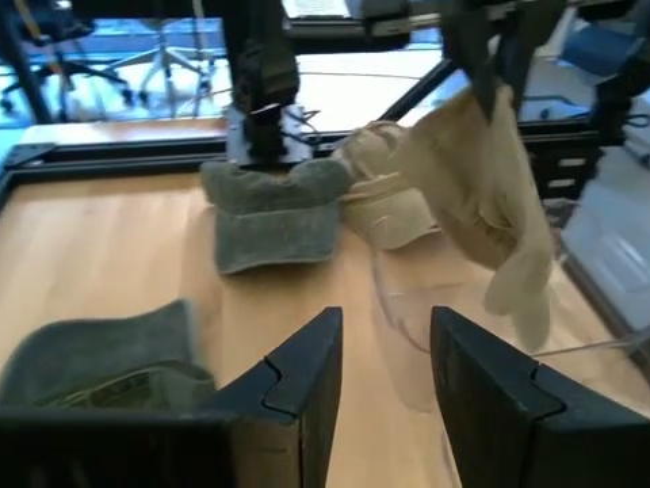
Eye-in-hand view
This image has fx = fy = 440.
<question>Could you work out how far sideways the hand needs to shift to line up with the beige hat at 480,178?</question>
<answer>right 0.088 meters</answer>
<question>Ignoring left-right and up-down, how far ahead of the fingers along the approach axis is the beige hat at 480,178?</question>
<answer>about 0.230 meters</answer>
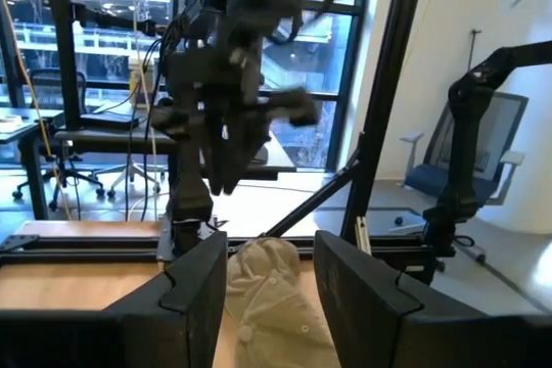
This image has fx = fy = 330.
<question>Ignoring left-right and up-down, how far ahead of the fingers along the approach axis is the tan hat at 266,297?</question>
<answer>about 0.235 meters</answer>
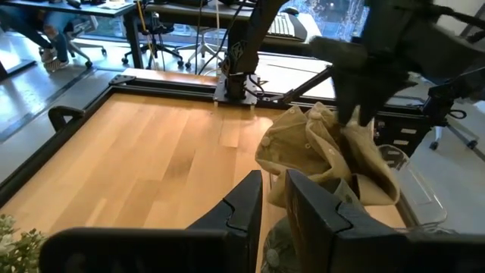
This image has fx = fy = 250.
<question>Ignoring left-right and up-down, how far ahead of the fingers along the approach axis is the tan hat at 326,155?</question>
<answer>about 0.176 meters</answer>
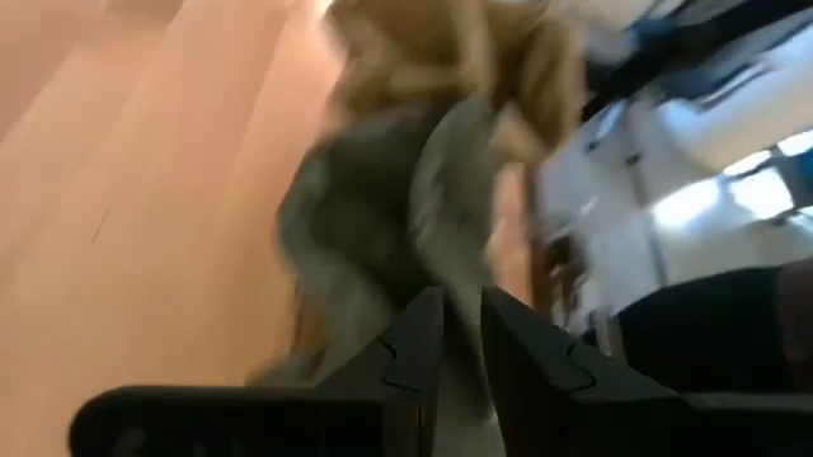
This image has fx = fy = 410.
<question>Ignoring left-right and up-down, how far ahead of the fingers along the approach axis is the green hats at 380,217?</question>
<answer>about 0.107 meters</answer>
